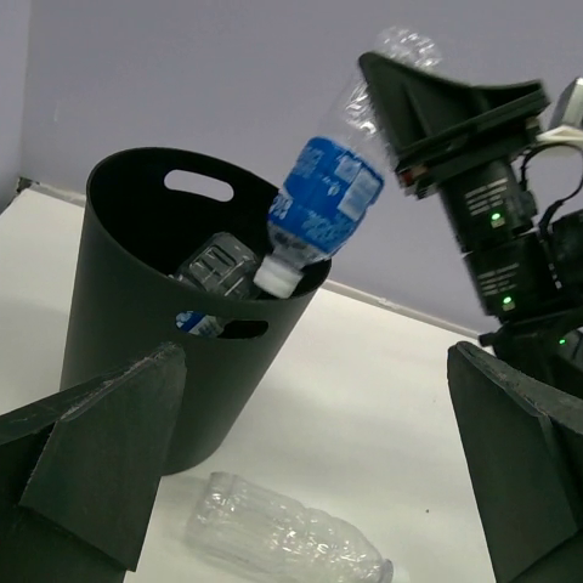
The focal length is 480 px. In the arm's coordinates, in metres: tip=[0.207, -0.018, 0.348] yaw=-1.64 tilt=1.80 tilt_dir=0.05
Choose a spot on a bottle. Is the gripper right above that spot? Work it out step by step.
Bottle: at (249, 528)
Where the gripper would land: below the picture
Error right in the picture: about 0.076 m
Error up in the picture: about 0.122 m
Picture right, in the arm's axes = (cos(yaw), sin(yaw)) = (cos(-1.64), sin(-1.64)) = (-0.069, -0.998)
Picture up, in the arm's axes = (-sin(yaw), cos(yaw)) = (0.998, -0.069)
Move = error right * picture right + error up * picture up = 0.076 * (-0.069, -0.998) + 0.122 * (0.998, -0.069) = (0.117, -0.084) m
Goal = tip + move = (0.207, -0.018) + (0.117, -0.084) = (0.324, -0.102) m
Length of the move = sqrt(0.117^2 + (-0.084)^2) = 0.144 m
Lined up (within 0.02 m)? 0.144 >= 0.02, so no
